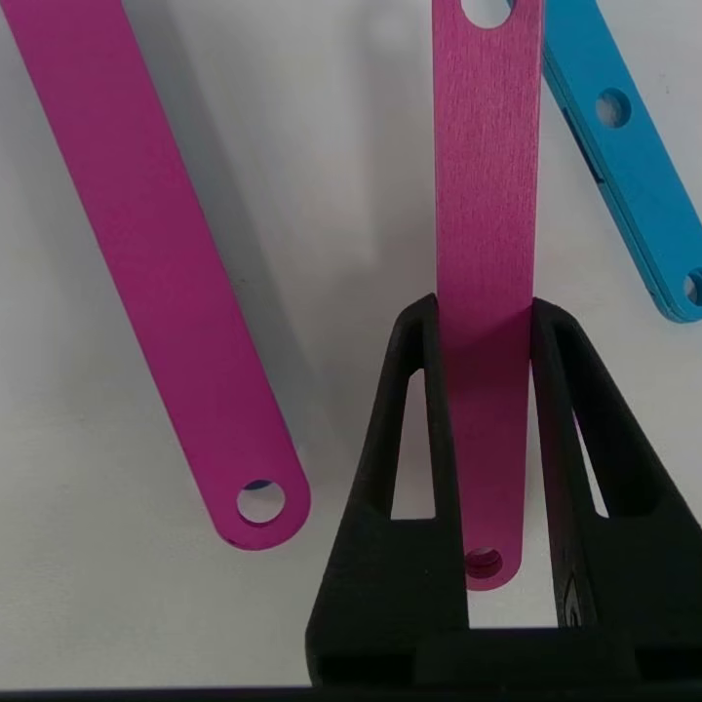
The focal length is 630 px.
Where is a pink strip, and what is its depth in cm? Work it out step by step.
Location: (72, 32)
Endpoints: (114, 282), (213, 242)
Apparent size = sqrt((213 - 114)^2 + (282 - 242)^2) = 107 px
True size: about 1.9 cm
Depth = focal length * true size / apparent size = 630 * 1.9 / 107 = 11.2 cm
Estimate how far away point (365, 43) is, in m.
0.143
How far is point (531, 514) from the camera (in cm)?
15.0
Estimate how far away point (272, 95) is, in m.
0.137
